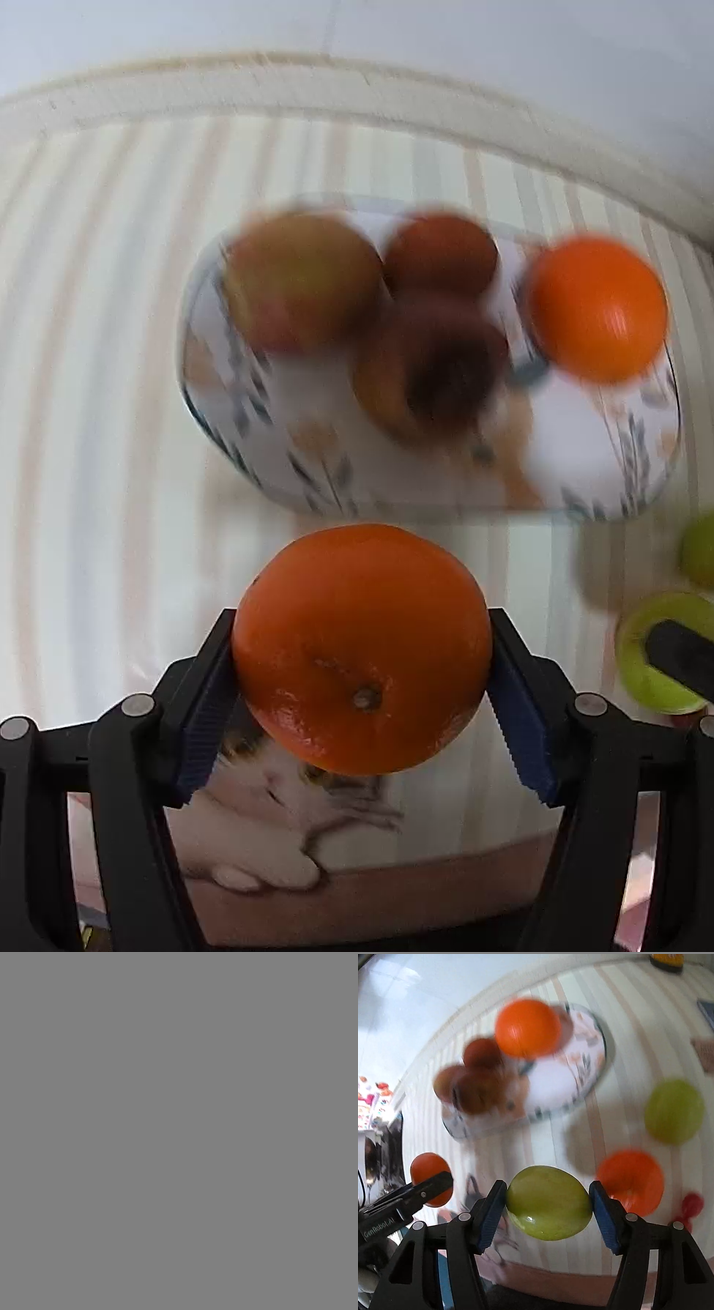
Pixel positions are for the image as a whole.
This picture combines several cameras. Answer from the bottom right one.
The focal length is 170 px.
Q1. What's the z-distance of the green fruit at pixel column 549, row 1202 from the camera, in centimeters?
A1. 8.9 centimeters

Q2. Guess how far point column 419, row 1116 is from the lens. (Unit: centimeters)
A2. 38.6 centimeters

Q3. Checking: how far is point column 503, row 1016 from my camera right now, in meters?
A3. 0.141 meters

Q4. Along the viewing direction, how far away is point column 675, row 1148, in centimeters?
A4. 12.4 centimeters

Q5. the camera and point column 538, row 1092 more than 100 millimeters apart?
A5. Yes

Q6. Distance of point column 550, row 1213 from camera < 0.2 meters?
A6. Yes

